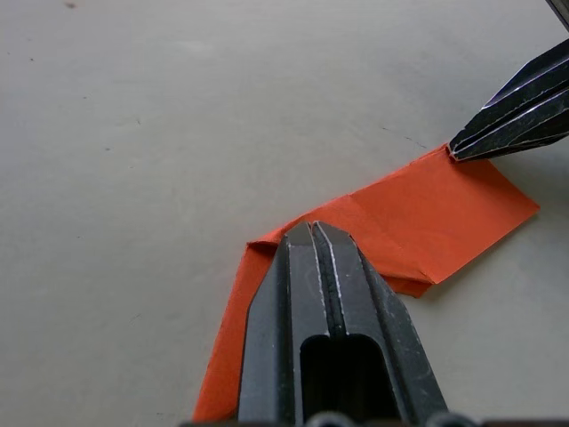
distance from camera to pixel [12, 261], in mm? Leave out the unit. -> 82
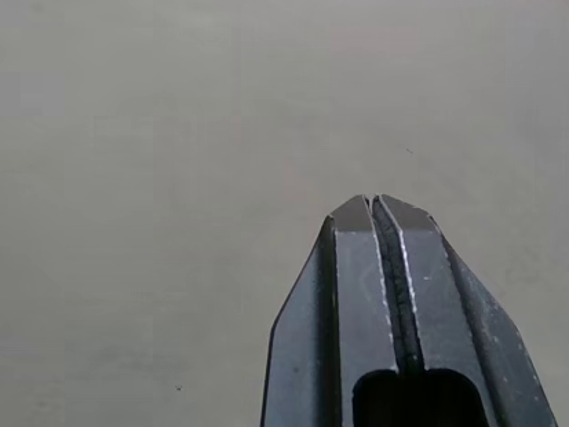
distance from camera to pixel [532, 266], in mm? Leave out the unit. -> 190
